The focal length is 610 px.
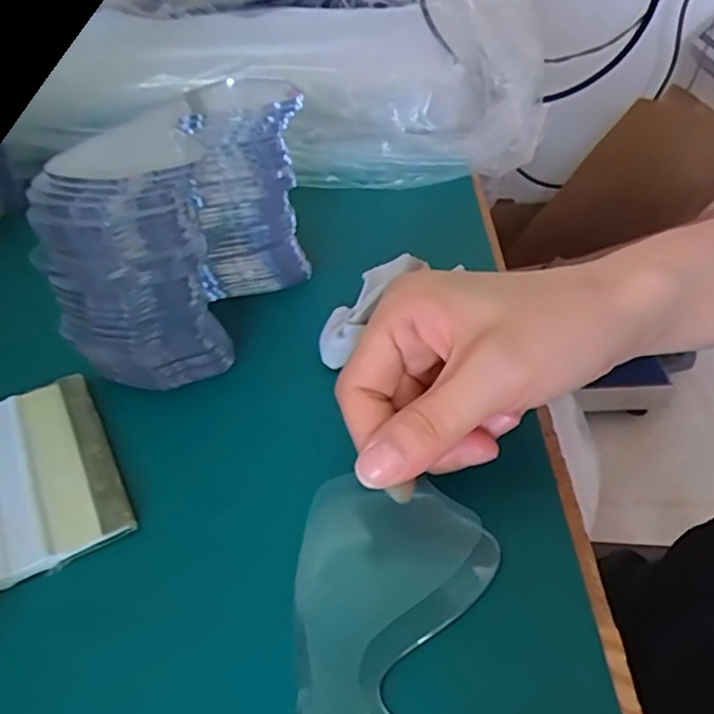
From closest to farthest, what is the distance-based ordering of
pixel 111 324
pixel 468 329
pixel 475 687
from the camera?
pixel 475 687, pixel 468 329, pixel 111 324

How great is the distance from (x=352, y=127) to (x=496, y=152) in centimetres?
11.7

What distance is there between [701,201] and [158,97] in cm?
107.3

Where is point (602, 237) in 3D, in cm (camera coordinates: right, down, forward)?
(45.0, -22.0, 111.4)

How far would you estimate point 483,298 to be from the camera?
21.1cm

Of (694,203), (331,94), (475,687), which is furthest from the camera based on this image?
(694,203)

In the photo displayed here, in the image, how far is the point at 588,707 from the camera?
17.6 cm

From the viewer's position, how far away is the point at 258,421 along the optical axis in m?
0.36

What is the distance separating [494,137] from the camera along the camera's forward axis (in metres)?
0.43

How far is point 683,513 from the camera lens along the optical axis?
1176 mm

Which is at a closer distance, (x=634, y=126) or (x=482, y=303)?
(x=482, y=303)

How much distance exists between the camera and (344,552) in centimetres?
23.9

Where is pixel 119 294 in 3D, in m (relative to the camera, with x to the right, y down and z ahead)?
(-0.098, -0.026, 0.251)

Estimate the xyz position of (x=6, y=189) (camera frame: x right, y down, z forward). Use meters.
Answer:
(-0.261, -0.125, 0.452)

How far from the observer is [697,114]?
3.574 ft

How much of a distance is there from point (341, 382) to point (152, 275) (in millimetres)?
94

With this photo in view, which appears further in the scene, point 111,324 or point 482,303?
point 111,324

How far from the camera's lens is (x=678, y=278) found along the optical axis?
223mm

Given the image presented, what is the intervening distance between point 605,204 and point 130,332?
101.9cm

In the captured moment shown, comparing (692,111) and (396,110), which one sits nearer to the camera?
(396,110)

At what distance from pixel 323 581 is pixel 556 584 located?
0.283ft

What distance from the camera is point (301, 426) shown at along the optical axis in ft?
1.25

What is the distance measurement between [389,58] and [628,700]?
68.9 cm
